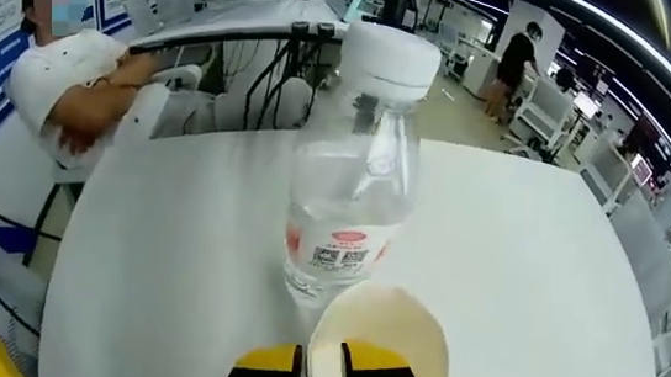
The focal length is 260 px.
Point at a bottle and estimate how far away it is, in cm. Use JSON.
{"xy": [358, 144], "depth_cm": 8.4}
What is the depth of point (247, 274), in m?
0.197
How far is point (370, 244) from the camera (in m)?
0.111
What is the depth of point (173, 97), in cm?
55.7
